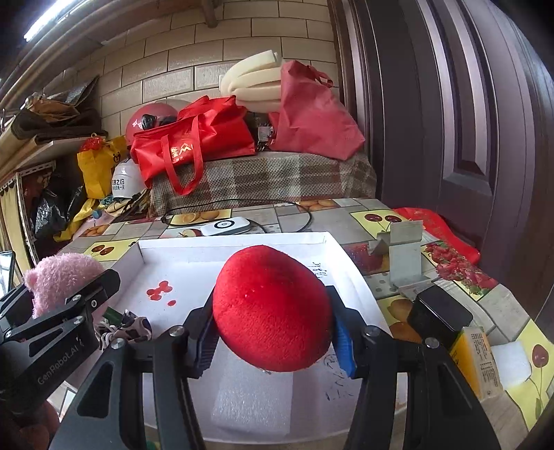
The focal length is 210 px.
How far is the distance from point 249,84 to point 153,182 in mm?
445

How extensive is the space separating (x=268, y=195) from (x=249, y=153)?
0.146 meters

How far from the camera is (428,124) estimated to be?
518 millimetres

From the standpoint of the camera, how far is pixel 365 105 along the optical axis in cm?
60.6

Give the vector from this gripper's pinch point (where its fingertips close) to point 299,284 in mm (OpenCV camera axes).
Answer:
(10, -15, -37)

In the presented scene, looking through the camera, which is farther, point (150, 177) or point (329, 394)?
point (150, 177)

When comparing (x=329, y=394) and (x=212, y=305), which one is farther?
(x=329, y=394)

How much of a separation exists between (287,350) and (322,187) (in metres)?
0.581

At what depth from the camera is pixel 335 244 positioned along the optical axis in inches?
10.37

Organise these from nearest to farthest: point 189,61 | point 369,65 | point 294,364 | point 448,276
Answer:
point 294,364 → point 448,276 → point 369,65 → point 189,61

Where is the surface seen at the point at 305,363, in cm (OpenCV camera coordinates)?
(1.3, 5.5, 7.9)

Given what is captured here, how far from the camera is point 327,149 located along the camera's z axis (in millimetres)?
559

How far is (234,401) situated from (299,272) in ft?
0.391

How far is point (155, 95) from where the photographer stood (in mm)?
728

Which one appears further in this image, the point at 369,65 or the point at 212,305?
the point at 369,65

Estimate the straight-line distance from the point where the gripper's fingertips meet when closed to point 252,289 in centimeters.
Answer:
4.7

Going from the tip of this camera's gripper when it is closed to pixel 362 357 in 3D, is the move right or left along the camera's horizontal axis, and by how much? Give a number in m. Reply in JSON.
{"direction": "right", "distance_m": 0.031}

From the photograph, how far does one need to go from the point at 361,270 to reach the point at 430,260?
124mm

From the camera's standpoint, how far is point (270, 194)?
637 mm

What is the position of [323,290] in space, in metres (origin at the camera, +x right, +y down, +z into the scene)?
(0.024, 0.027, 0.099)

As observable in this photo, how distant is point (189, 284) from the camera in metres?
0.256

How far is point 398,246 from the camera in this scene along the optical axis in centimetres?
24.2

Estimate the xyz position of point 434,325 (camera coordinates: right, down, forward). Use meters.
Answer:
(0.150, 0.086, 0.145)

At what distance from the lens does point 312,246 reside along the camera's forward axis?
29.9cm

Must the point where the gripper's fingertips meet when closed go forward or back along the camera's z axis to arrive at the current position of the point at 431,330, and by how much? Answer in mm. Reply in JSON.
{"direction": "forward", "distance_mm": 19}

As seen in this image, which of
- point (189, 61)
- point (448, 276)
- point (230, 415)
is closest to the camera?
point (230, 415)

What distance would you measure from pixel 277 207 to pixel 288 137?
9.39 inches
